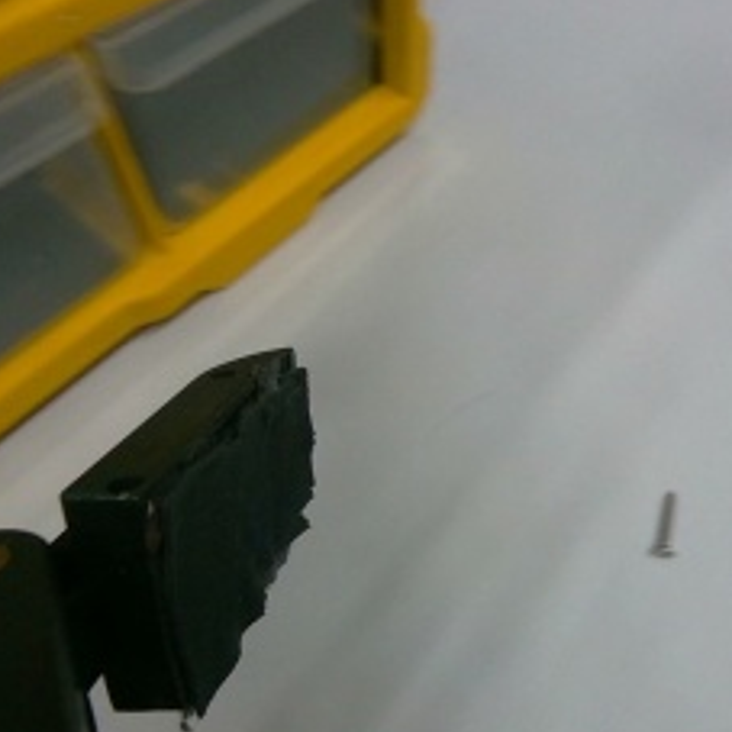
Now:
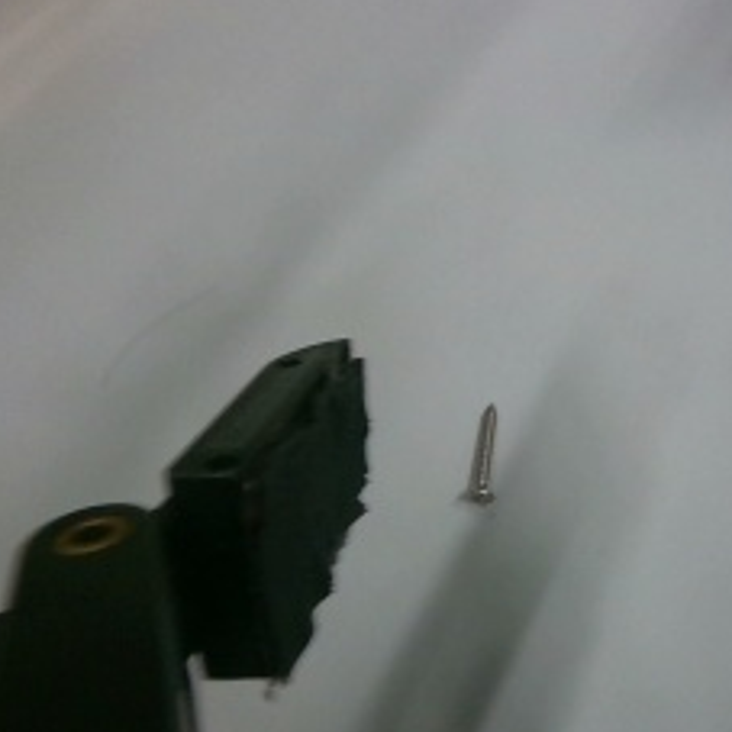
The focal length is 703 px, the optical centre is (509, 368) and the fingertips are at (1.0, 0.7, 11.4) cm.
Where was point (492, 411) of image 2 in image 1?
[672, 495]
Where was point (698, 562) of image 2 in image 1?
out of view
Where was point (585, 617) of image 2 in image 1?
out of view
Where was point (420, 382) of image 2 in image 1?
[624, 470]
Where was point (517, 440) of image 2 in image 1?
[691, 518]
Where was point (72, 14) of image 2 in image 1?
[401, 194]
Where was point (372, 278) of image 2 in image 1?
[593, 396]
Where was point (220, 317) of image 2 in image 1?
[494, 412]
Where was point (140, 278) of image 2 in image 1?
[445, 381]
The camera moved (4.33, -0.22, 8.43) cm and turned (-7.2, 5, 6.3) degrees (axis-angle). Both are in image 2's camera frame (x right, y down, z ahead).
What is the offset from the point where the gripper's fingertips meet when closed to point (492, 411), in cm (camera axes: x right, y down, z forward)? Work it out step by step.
In image 1: (672, 495)
Lens distortion: small
Corrected for the turn = (672, 495) rotated by (7.2, -5, -6.3) degrees = (615, 389)
Shift in x = 615 - 492 = 123 px
Pixels from centre = 615 - 509 = 106 px
Depth = (focal length × move right - pixels from centre × move ahead) / shift = (703 × 4.33 - 106 × 8.43) / 123 = (3043.99 - 893.58) / 123 = 2150.41 / 123 = 17.5 cm
Right of the camera = (x - centre x) × depth / focal length = (492 - 509) × 17.5 / 703 = -0.4 cm
Down from the camera = (y - centre y) × depth / focal length = (411 - 368) × 17.5 / 703 = 1.1 cm
Offset = (right, down, depth) - fingertips = (-0.4, 1.1, 17.5) - (1.0, 0.7, 11.4) = (-1.4, 0.4, 6.1) cm
Would closing now pinch that exact spot? no
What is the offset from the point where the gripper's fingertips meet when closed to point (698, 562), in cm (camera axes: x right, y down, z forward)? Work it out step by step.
In image 1: out of view, so can't triangulate
Estimated depth ≈ 16.6 cm
Right of the camera = (x - centre x) × depth / focal length = (698 - 509) × 16.6 / 703 = 4.5 cm
Down from the camera = (y - centre y) × depth / focal length = (562 - 368) × 16.6 / 703 = 4.6 cm
Offset = (right, down, depth) - fingertips = (4.5, 4.6, 16.6) - (1.0, 0.7, 11.4) = (3.5, 3.9, 5.2) cm
Would closing now pinch that exact spot? no
